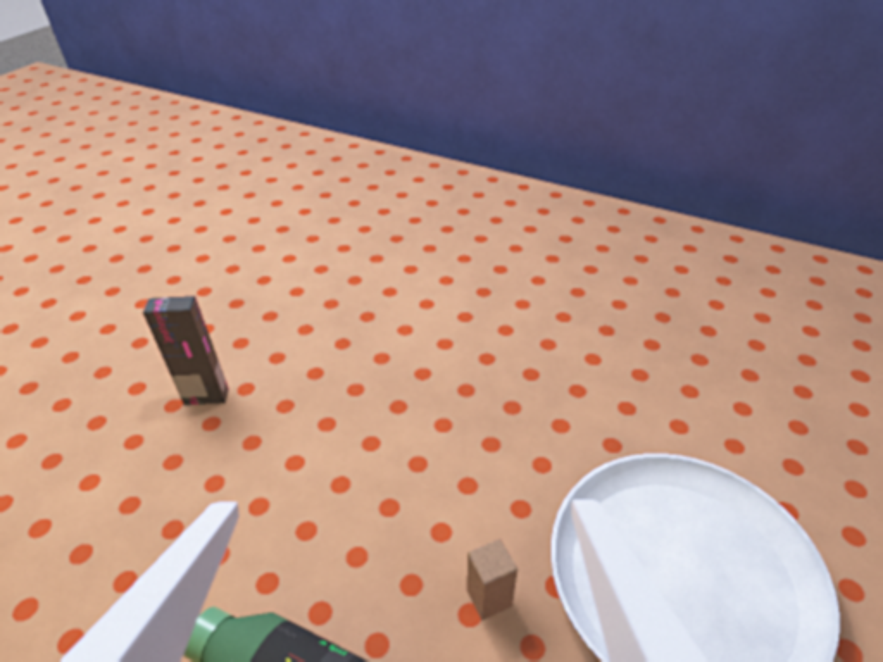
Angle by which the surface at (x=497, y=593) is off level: 90°
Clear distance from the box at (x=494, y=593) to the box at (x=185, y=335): 0.26 meters
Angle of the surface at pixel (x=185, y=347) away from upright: 0°
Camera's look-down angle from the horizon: 43°
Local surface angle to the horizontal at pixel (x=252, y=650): 3°
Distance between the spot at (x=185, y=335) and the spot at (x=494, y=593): 0.29 meters
